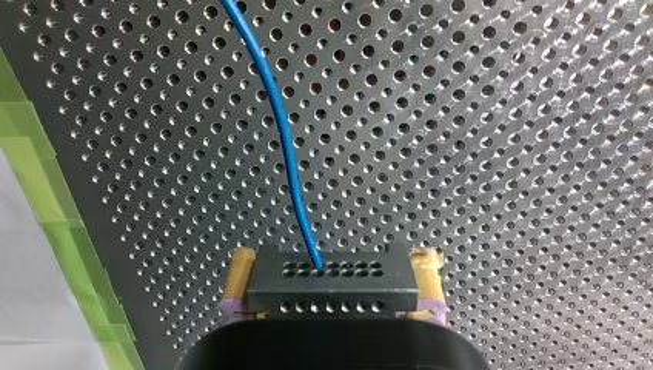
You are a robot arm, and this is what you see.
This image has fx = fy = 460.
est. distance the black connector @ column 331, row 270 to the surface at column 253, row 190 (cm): 28
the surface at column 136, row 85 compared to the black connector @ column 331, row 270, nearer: black connector @ column 331, row 270
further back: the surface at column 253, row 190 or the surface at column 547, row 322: surface at column 547, row 322
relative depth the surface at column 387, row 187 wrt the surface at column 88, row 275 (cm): -6
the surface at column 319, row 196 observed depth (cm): 38
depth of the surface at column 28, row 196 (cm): 39
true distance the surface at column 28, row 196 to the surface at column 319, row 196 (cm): 24
